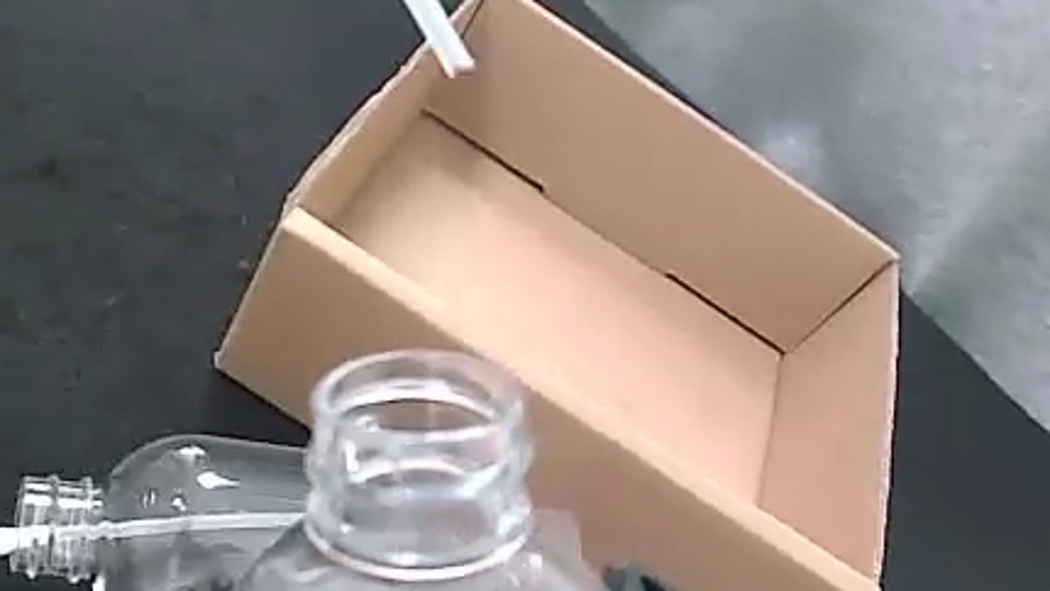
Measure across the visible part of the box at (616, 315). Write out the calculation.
Physical span ~ 15.6 cm
Opposite edges: (317, 156), (890, 461)
Apparent span = sqrt((890 - 317)**2 + (461 - 156)**2) = 649 px
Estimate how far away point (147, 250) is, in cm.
27.3
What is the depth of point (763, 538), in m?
0.233
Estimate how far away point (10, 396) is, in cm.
23.5
